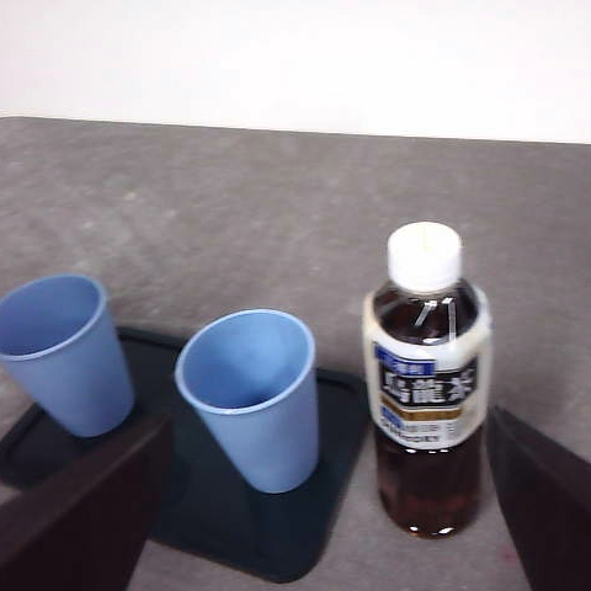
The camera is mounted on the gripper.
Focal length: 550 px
Check the length of the blue cup at pixel [49, 331]. I need it in m.
=> Maybe 0.111 metres.
Let's figure out how wide the blue cup at pixel [49, 331] is. I need it in m.
=> 0.069 metres
Tell me how far it is between the blue cup at pixel [49, 331] and the bottle at pixel [426, 320]. I need it in m.
=> Around 0.283 metres, point to point.
Farther one, the blue cup at pixel [49, 331] or the bottle at pixel [426, 320]?
=> The blue cup is further away.
